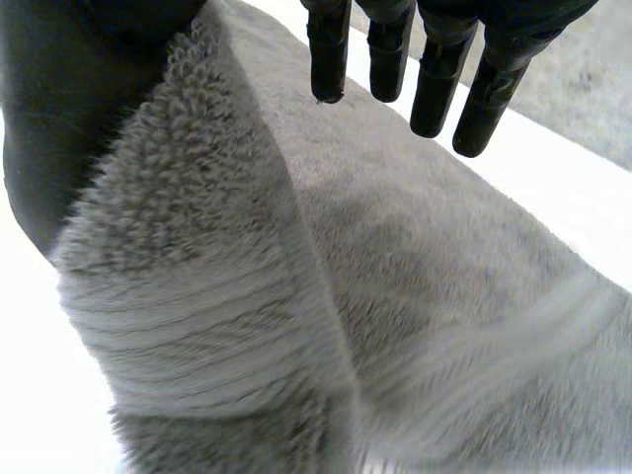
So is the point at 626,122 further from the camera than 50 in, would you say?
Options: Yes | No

No

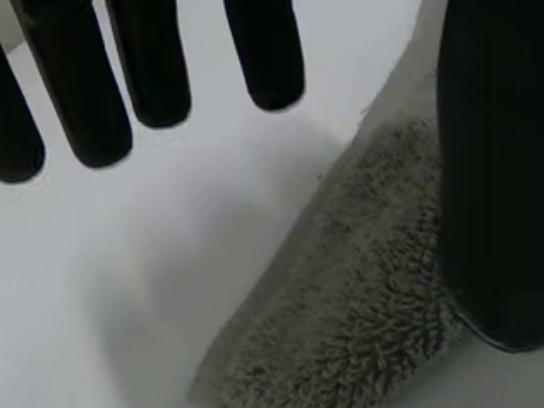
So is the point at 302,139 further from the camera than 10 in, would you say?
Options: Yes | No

No

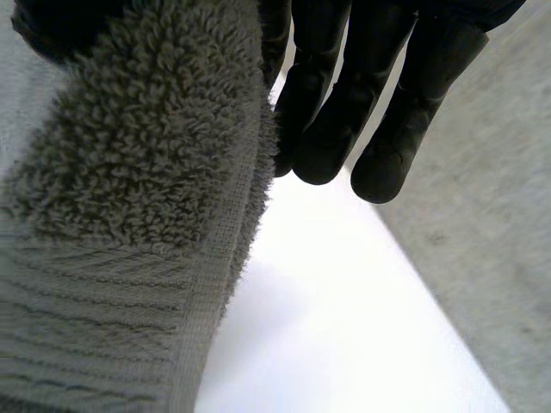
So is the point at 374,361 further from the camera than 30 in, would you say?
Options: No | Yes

No

